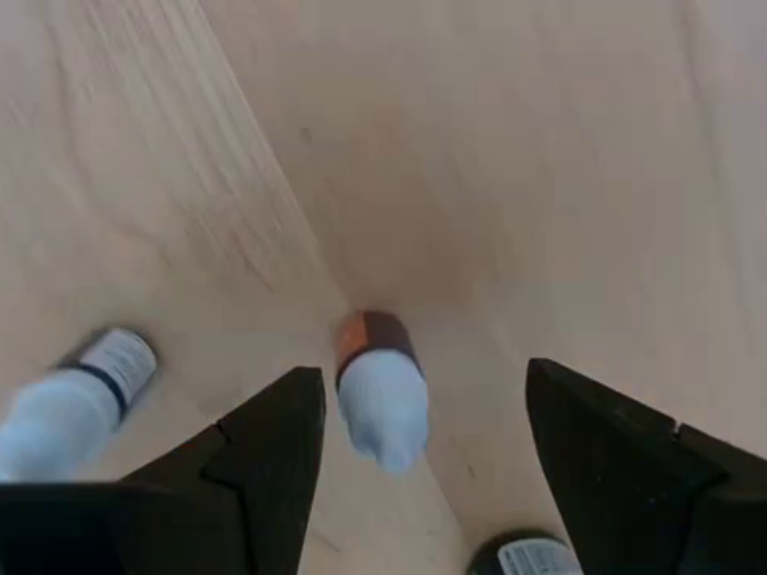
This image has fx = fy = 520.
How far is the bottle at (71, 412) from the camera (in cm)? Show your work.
Real span ≈ 1.9 cm
Edges: (31, 385), (109, 438)
Span in the image = sqrt((109 - 31)^2 + (438 - 385)^2) = 94 px
Distance from the camera = focal length * real span / span in the image = 520 * 1.9 / 94 = 10.5 cm
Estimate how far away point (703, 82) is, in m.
0.13
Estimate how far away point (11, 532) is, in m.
0.04
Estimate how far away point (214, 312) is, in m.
0.13
